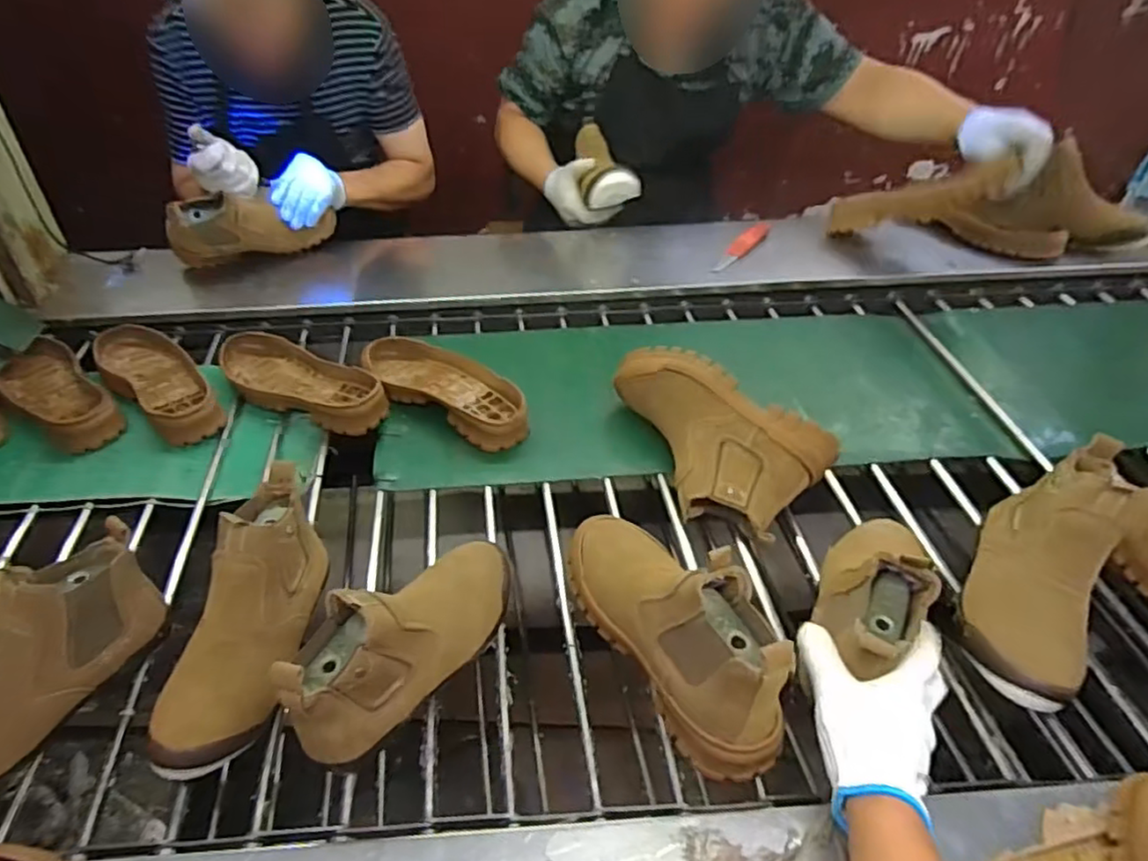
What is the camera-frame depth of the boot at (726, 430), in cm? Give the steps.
Edge pixels: (620, 363), (820, 481)
Actual size across the line of sight ≈ 27.5 cm
Size in the image = √((820 - 620)² + (481 - 363)²) = 232 px
Focal length ≈ 660 px
Distance from the camera = focal length × actual size / size in the image = 660 × 27.5 / 232 = 78.2 cm
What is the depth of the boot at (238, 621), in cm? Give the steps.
Edge pixels: (292, 464), (181, 780)
Actual size across the line of sight ≈ 30.0 cm
Size in the image = √((292 - 181)² + (780 - 464)²) = 335 px
Distance from the camera = focal length × actual size / size in the image = 660 × 30.0 / 335 = 59.1 cm
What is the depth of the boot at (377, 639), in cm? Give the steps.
Edge pixels: (295, 737), (500, 548)
Actual size across the line of sight ≈ 24.7 cm
Size in the image = √((500 - 295)² + (737 - 548)²) = 279 px
Distance from the camera = focal length × actual size / size in the image = 660 × 24.7 / 279 = 58.4 cm
